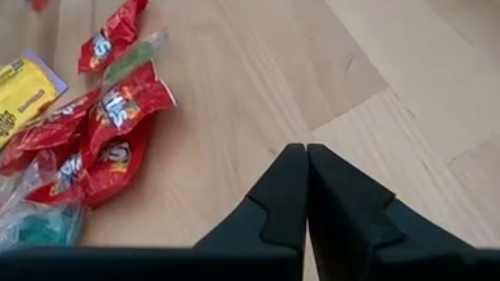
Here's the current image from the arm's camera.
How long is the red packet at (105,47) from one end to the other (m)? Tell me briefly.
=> around 0.087 metres
